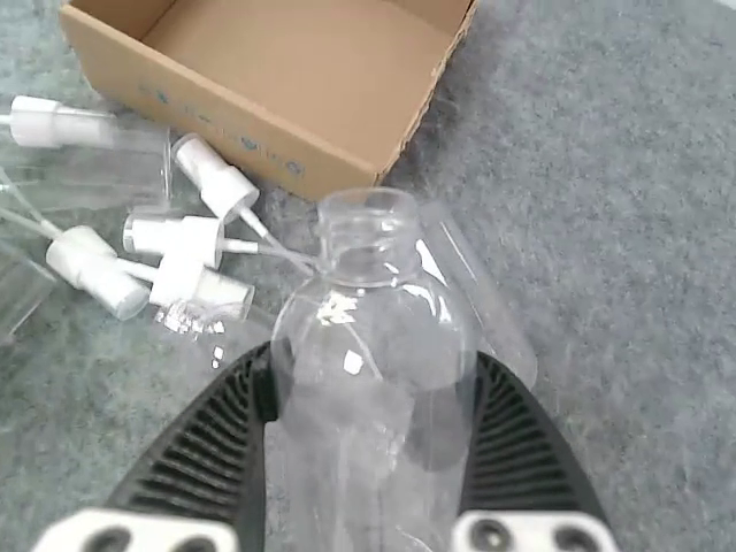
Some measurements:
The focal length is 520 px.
### Which object, the cardboard box seen at (288, 81) or the surface at (192, 336), has more distance to the camera?
The cardboard box seen at (288, 81)

### In this photo, does the surface at (240, 281) lie less than 0.4 meters from the point the shot was taken from? Yes or no?
Yes

### How far would I have to move to get from the surface at (629, 224) to the surface at (689, 446) in a straight line? No need to be exact.
0.13 meters

